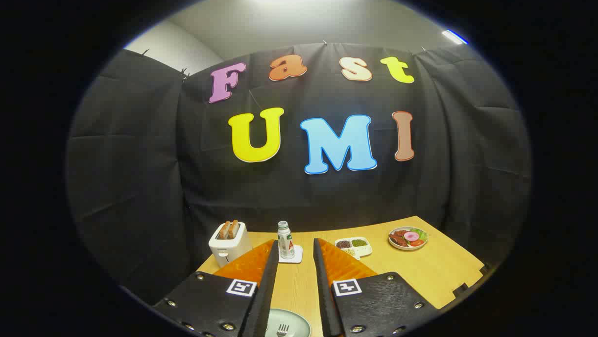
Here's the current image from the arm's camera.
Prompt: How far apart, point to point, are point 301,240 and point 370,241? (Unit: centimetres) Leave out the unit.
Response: 35

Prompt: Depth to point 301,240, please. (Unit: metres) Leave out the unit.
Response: 0.72

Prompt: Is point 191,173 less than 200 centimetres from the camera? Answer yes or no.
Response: Yes.

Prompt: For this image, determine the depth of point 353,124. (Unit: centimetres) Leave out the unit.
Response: 76

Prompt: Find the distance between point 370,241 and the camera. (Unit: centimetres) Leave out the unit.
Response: 65

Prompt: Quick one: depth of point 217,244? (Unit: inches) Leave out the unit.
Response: 17

